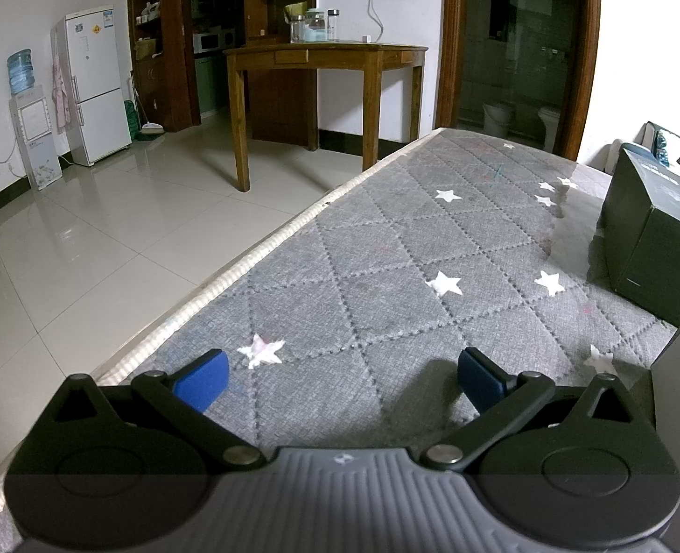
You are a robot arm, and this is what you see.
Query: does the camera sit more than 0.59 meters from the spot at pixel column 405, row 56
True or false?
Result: True.
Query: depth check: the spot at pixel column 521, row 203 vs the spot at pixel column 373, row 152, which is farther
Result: The spot at pixel column 373, row 152.
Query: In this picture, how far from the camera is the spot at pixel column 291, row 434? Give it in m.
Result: About 0.13 meters.
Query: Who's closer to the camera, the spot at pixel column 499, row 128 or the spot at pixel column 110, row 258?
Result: The spot at pixel column 110, row 258.
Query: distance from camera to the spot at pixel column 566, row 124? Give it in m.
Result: About 1.58 meters.
